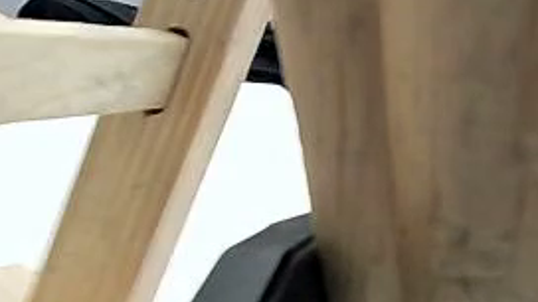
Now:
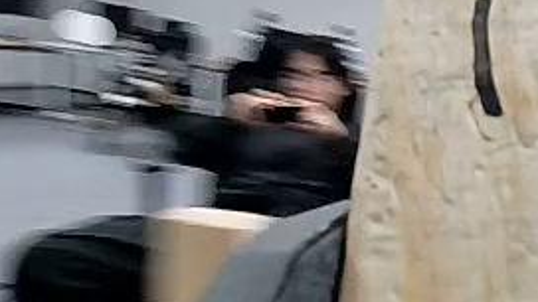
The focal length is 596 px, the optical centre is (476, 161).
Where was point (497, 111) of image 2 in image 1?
moved
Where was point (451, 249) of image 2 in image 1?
moved
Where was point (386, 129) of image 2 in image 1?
moved
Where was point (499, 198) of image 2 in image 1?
moved
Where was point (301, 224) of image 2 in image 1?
on the gripper
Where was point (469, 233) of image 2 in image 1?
moved
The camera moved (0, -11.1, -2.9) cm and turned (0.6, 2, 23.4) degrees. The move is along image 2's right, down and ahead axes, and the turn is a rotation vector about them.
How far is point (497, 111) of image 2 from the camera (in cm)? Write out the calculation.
Same point in image 1: it moved, so can't triangulate
Depth by eye ≈ 8.8 cm
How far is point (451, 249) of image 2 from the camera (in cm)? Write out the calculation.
Same point in image 1: it moved, so can't triangulate
Depth by eye ≈ 7.9 cm
